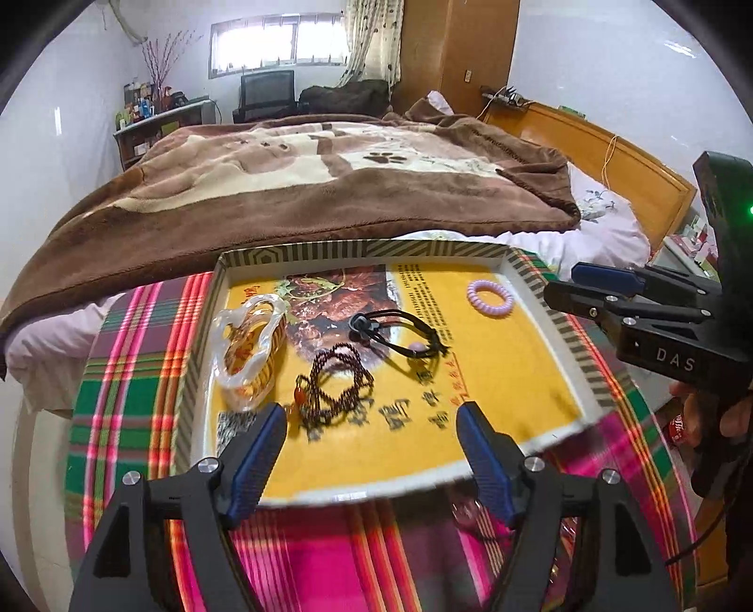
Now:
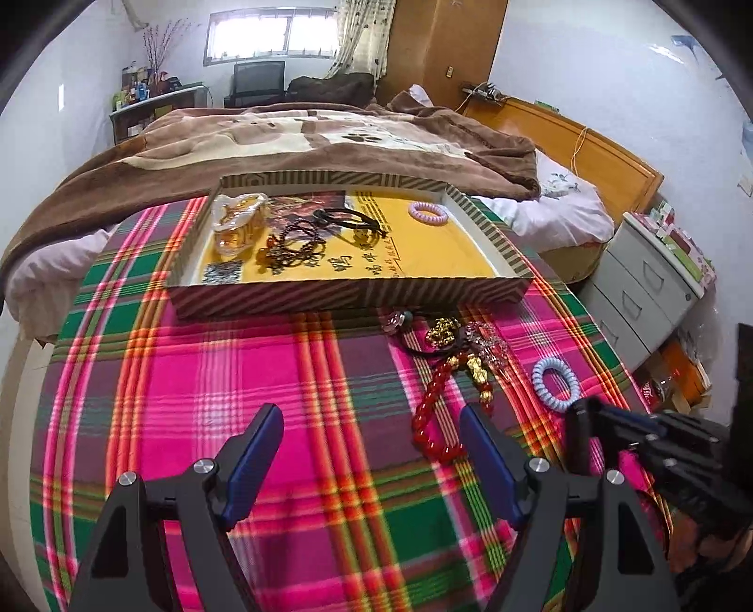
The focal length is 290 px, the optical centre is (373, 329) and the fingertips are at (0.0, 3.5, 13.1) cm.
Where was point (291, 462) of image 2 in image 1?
out of view
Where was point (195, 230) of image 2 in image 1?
[193, 361]
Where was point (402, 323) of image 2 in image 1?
[477, 512]
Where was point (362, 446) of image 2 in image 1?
out of view
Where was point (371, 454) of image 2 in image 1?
out of view
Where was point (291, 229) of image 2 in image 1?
[324, 357]
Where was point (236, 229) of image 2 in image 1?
[250, 382]
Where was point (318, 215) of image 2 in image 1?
[358, 326]
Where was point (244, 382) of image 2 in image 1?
[299, 599]
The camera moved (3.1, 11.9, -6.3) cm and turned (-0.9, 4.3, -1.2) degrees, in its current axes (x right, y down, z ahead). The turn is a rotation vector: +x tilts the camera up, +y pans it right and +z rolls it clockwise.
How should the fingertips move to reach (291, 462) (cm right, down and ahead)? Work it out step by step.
In image 1: out of view, so can't triangulate
Depth ≈ 14.7 cm
Right of the camera ≈ -4.6 cm
Down from the camera ≈ 7.5 cm
From the fingertips = (right, down, depth) - fingertips = (-4.6, 7.5, 14.7) - (0.0, 3.5, 13.1) = (-4.6, 4.0, 1.6) cm
Between the fingers? no
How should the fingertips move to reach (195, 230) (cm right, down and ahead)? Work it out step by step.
In image 1: (193, 361)
Lens distortion: too large to triangulate
Depth ≈ 23.0 cm
Right of the camera ≈ -17.3 cm
Down from the camera ≈ -9.6 cm
From the fingertips = (right, down, depth) - fingertips = (-17.3, -9.6, 23.0) - (0.0, 3.5, 13.1) = (-17.3, -13.1, 9.9) cm
Between the fingers? no
